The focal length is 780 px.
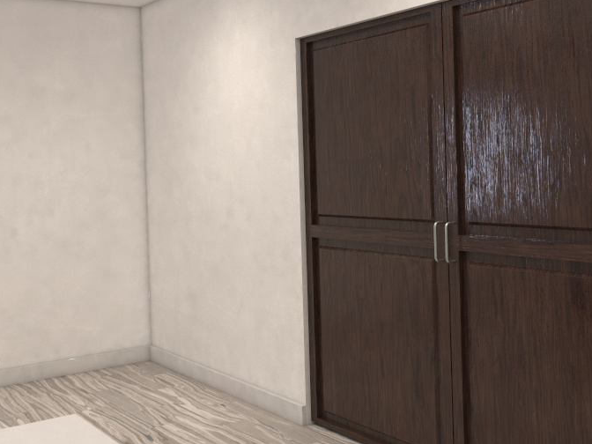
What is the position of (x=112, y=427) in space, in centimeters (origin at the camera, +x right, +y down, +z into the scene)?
(-113, 126, 485)

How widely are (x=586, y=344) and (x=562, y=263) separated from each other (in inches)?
13.3

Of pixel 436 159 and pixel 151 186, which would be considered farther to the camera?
pixel 151 186

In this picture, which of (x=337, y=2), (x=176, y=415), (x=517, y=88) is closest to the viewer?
(x=517, y=88)

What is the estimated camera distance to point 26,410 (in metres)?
5.23

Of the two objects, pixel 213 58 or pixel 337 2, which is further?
pixel 213 58

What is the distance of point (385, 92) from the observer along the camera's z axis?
13.5ft

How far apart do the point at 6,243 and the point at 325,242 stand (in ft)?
8.63

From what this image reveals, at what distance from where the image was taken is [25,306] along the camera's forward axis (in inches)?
234

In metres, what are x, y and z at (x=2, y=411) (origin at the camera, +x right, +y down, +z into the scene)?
(-1.95, 1.26, 5.23)

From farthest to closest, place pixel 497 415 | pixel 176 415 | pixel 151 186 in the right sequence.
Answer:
pixel 151 186 → pixel 176 415 → pixel 497 415

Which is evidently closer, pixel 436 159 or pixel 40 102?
pixel 436 159

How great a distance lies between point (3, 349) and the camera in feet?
19.2

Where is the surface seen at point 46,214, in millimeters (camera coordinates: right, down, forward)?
(-1929, -58, 5998)

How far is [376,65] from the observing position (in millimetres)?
4153

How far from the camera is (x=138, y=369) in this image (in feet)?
20.5

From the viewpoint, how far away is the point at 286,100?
4762 millimetres

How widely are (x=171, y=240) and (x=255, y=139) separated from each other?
4.81 ft

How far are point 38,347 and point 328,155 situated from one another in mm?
2942

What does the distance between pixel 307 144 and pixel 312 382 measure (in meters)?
1.45

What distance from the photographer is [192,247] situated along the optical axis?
19.3 feet

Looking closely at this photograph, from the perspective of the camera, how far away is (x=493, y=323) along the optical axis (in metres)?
3.64

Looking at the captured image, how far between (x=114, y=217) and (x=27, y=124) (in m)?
1.00
